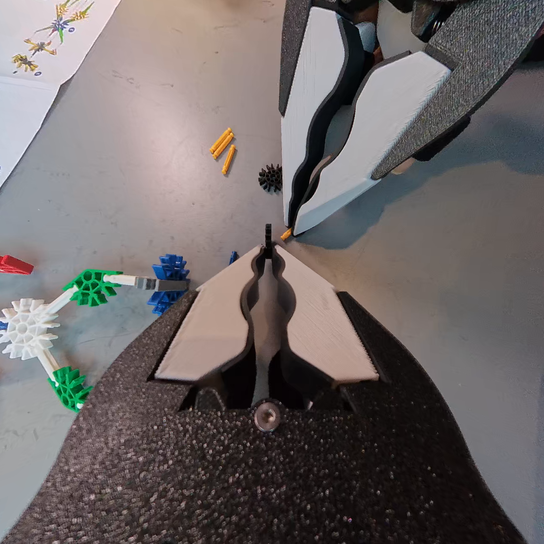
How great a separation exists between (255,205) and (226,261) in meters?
0.049

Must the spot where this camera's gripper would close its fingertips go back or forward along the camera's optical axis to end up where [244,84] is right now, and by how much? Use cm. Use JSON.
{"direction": "forward", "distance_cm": 4.9}

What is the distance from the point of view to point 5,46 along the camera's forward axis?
23.3 centimetres

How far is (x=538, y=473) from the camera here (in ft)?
0.396

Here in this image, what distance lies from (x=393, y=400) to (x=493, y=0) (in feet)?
0.377

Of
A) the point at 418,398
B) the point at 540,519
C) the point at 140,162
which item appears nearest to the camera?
the point at 418,398

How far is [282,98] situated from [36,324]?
0.650ft

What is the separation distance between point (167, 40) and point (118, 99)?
0.080m

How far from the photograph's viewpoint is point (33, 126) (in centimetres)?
20.4

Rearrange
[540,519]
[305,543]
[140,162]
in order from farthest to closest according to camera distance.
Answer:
[140,162] → [540,519] → [305,543]

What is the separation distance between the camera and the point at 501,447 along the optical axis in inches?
4.90

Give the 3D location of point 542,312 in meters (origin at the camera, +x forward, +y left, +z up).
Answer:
(0.140, -0.166, -0.025)

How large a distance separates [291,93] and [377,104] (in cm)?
4.5

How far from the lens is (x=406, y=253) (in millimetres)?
155

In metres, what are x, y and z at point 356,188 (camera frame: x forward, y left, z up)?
(0.112, -0.042, 0.041)

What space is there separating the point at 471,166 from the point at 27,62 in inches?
16.26

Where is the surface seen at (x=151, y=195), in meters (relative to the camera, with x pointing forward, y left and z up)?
(0.180, 0.095, 0.060)

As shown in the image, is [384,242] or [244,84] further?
[244,84]

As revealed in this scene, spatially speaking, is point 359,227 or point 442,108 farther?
point 359,227

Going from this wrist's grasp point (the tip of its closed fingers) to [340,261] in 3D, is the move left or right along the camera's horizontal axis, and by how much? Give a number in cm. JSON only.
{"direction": "right", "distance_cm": 4.7}

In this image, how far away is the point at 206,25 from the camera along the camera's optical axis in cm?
22.3

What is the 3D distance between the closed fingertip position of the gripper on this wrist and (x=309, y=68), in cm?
9.4

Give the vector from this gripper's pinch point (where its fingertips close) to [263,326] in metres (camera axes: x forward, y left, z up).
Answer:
(-0.003, 0.005, -0.050)

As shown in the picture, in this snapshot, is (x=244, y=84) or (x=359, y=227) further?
(x=244, y=84)

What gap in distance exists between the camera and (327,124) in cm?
12.1

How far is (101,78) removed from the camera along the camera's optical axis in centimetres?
21.4

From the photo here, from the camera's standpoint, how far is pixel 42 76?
0.716 ft
